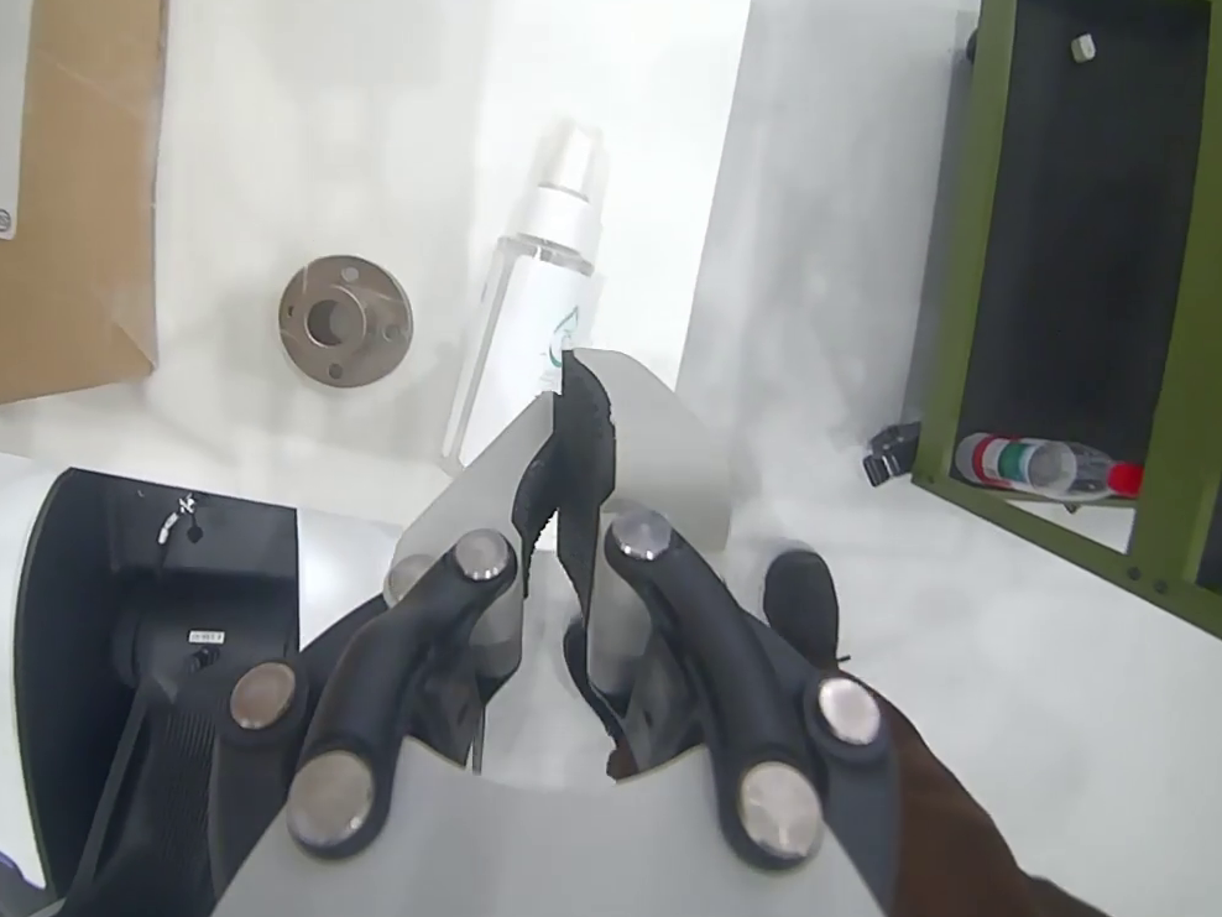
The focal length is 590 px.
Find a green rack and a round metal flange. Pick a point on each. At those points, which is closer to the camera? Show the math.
Green rack: at (1165, 167), depth ~ 70.8 cm
Round metal flange: at (346, 326), depth ~ 24.0 cm
Depths: 24.0 < 70.8
Closer: round metal flange
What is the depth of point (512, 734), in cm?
93.1
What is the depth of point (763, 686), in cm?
6.8
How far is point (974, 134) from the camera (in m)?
0.725
